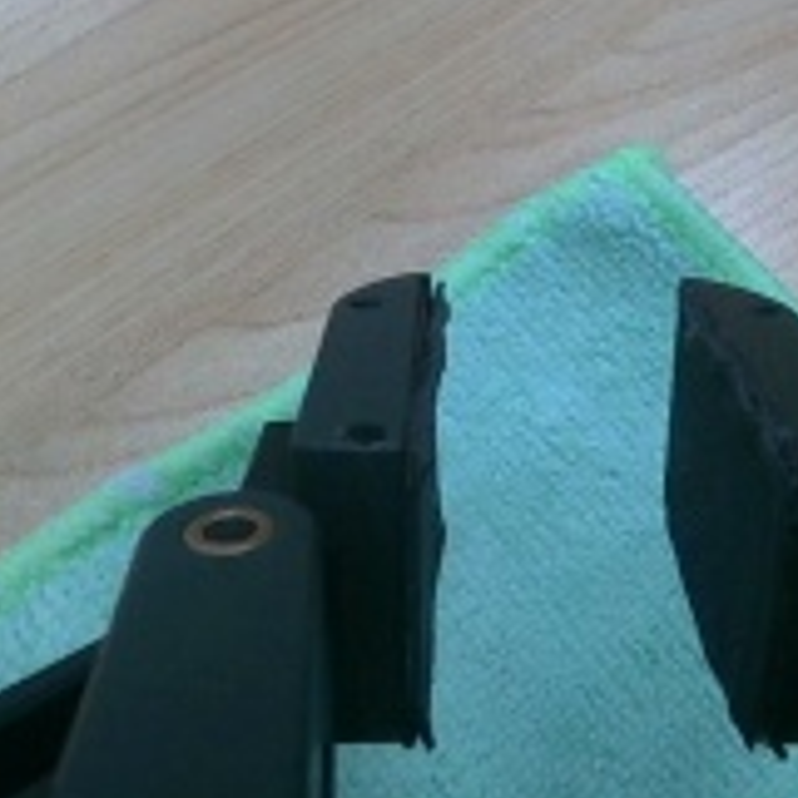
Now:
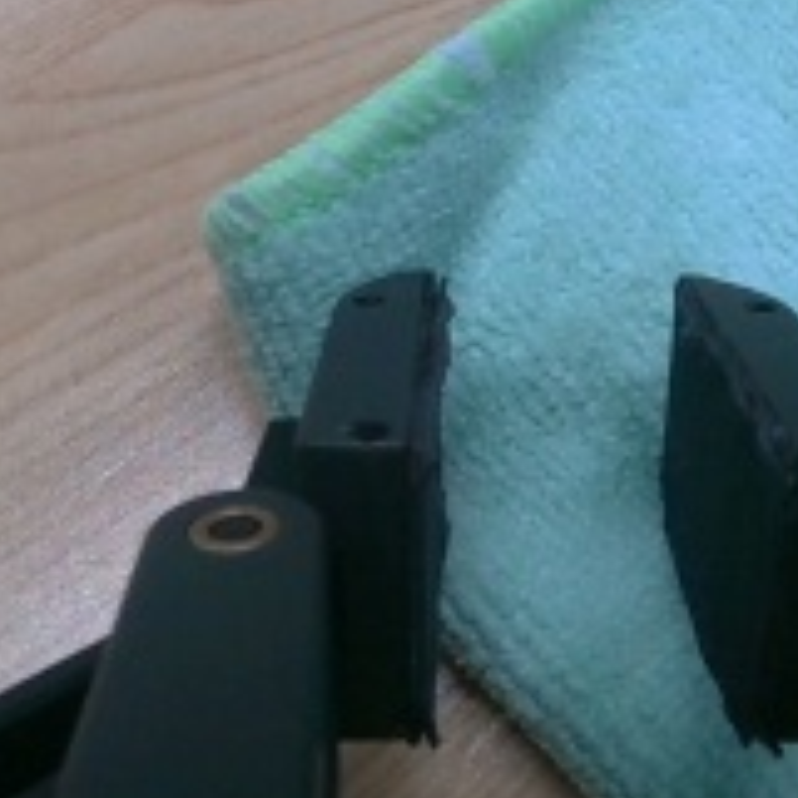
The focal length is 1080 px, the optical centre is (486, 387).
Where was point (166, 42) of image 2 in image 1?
[209, 365]
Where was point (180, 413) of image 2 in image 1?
hidden
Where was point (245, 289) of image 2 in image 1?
hidden
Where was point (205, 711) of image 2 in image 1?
on the gripper
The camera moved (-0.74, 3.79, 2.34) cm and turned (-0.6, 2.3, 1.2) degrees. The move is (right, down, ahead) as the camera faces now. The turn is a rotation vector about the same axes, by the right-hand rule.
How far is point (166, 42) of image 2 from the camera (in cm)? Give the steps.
Same point in image 1: (209, 365)
Lens distortion: small
With the camera's turn undone = (209, 365) rotated by (0.6, -2.3, -1.2) degrees = (162, 360)
Shift in y = 360 − 42 = 318 px
Pixels from centre = 360 − 387 = -27 px
Depth = (focal length × move down − pixels from centre × move ahead) / shift = (1080 × 3.79 − (-27) × 2.34) / 318 = (4093.2 − (-63.18)) / 318 = 4156.38 / 318 = 13.1 cm
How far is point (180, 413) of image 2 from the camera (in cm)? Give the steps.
Same point in image 1: hidden, so can't triangulate
Estimated depth ≈ 11.2 cm
